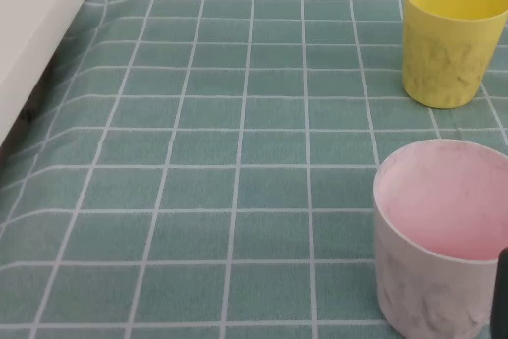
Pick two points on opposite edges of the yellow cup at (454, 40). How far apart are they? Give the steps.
Real span ~ 7.1 cm
Endpoints: (404, 20), (491, 55)
Span in the image = sqrt((491 - 404)**2 + (55 - 20)**2) = 94 px
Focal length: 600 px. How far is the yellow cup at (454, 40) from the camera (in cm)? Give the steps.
Distance from the camera = focal length * real span / span in the image = 600 * 7.1 / 94 = 45.3 cm
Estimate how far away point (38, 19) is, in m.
0.513
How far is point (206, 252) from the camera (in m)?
0.367
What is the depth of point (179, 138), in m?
0.451
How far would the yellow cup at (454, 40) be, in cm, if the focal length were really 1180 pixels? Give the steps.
Distance from the camera = focal length * real span / span in the image = 1180 * 7.1 / 94 = 89.1 cm
